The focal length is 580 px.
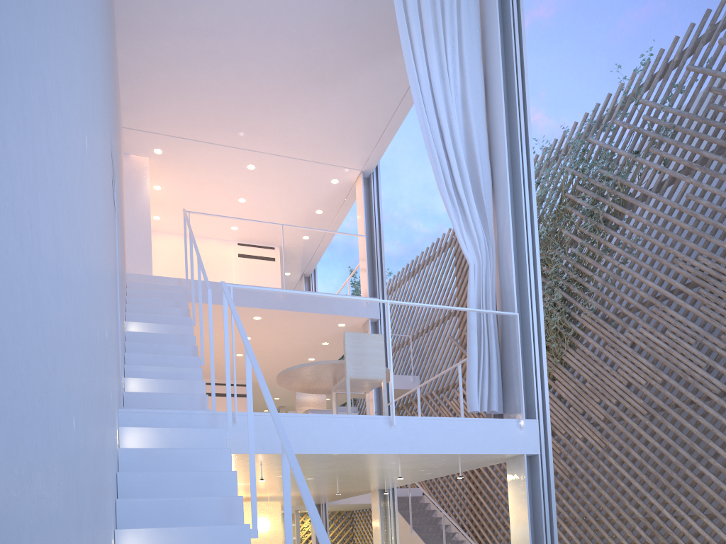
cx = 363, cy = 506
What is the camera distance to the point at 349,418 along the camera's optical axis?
7.96 ft

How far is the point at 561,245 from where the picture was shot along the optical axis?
4916 millimetres

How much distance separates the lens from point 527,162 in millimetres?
2844

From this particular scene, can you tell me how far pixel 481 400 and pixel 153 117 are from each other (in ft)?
10.0

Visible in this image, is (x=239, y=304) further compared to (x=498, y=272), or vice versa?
(x=239, y=304)

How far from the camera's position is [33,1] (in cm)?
56

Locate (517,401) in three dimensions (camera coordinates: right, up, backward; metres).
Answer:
(0.73, 0.50, -2.75)

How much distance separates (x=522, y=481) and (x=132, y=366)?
1.94 meters

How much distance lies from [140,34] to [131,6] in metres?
0.18

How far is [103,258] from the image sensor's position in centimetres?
149

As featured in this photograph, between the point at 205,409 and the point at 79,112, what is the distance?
65.0 inches

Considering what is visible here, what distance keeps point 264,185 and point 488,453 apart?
11.2 ft

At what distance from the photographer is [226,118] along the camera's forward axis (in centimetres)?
393

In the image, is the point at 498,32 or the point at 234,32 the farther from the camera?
the point at 234,32

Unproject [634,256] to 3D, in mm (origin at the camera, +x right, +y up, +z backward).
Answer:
(1965, 1810, -4227)

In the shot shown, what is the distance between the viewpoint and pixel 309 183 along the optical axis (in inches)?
185

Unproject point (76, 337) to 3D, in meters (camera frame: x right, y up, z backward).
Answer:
(-0.41, 0.24, -0.84)

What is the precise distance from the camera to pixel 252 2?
309cm

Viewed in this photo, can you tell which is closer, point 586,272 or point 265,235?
point 586,272

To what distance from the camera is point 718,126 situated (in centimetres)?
365

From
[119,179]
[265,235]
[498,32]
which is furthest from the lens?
[265,235]

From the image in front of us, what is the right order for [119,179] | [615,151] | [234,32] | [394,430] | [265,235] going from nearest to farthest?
[394,430] → [119,179] → [234,32] → [615,151] → [265,235]

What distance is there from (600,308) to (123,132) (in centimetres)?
366
